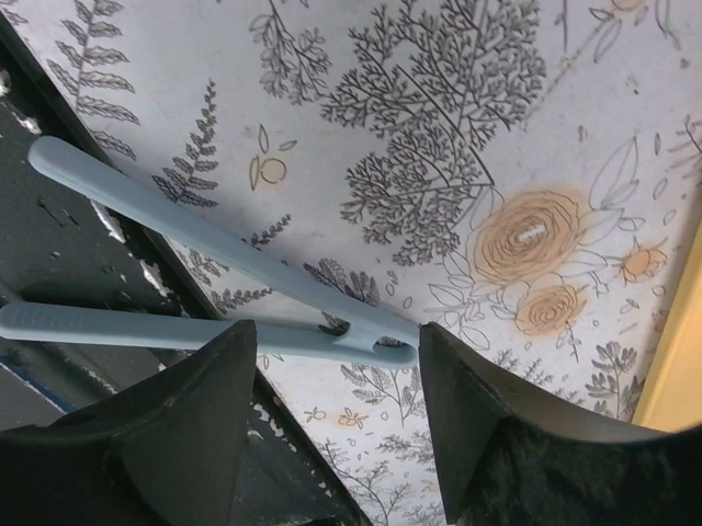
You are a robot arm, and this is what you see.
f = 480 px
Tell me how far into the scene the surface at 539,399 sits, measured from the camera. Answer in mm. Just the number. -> 84
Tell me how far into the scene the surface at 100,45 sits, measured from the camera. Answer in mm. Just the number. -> 105
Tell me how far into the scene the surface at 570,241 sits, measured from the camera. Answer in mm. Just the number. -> 170
